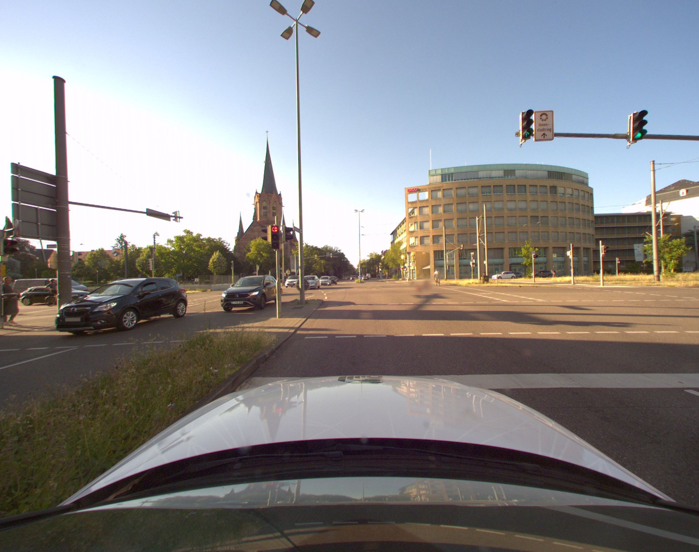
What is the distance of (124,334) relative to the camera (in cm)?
815

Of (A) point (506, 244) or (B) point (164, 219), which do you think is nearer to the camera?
(B) point (164, 219)

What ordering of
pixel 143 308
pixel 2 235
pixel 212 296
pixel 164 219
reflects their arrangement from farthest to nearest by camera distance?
pixel 212 296 > pixel 164 219 > pixel 2 235 > pixel 143 308

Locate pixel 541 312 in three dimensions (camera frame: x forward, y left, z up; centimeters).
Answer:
(927, -665, -125)

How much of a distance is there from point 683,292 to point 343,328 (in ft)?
67.4

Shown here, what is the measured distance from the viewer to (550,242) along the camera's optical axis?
61032 mm

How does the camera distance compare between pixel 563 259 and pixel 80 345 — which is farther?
pixel 563 259

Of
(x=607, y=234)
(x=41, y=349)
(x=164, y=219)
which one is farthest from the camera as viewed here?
(x=607, y=234)

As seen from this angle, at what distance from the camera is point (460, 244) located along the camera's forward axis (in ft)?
202

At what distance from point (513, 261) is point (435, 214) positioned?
20.3 metres

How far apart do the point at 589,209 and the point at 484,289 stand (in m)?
70.9

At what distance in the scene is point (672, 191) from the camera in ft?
250

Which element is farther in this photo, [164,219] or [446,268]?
[446,268]

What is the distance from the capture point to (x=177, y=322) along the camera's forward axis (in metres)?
9.88

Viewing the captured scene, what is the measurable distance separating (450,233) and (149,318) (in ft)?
201

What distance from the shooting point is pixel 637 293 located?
14991 mm

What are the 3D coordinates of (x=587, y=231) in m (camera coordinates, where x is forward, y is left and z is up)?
(65.55, -58.73, 10.92)

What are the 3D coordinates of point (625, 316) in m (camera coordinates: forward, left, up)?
(8.39, -8.70, -1.26)

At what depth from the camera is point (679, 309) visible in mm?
9687

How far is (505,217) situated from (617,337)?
6326 cm

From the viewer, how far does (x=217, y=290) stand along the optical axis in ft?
104

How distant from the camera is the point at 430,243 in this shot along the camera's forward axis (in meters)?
63.6

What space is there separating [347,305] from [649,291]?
18.2 meters
